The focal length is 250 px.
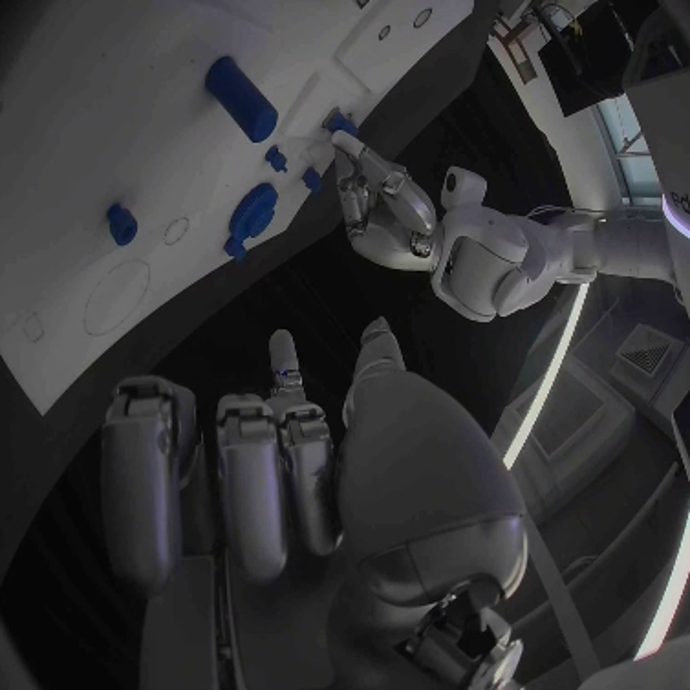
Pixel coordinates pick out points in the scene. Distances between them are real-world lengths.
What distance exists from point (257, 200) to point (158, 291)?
0.388ft

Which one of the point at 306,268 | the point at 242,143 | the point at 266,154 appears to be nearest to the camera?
the point at 242,143

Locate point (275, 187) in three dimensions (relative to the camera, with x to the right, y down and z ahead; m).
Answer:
(-0.080, -0.146, 0.259)

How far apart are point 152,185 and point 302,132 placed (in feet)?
0.479

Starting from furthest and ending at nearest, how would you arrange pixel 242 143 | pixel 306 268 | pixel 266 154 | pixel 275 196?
1. pixel 306 268
2. pixel 275 196
3. pixel 266 154
4. pixel 242 143

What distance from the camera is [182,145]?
0.316ft

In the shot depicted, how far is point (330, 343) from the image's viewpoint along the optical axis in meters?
0.842

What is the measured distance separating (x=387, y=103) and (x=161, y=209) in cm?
32.8

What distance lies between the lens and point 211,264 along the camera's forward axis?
262mm

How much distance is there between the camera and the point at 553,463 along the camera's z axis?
168.6 cm

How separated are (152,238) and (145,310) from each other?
7.9 centimetres

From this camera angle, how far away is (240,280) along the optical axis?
1.336 feet

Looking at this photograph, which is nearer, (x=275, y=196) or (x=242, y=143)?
(x=242, y=143)

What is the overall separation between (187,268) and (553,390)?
2760mm

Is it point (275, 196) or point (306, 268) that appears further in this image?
point (306, 268)

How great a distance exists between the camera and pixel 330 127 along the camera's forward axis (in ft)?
0.709

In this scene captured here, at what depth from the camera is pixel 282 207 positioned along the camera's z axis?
32.3 centimetres

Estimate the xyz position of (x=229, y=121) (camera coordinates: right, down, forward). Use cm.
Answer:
(-6.6, -10.4, 11.3)

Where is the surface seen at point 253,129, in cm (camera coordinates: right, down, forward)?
(-3.9, -7.6, 8.8)

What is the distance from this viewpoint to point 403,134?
50.6 cm

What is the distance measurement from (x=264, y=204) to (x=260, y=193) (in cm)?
1.4

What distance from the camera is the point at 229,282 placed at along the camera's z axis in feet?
1.203
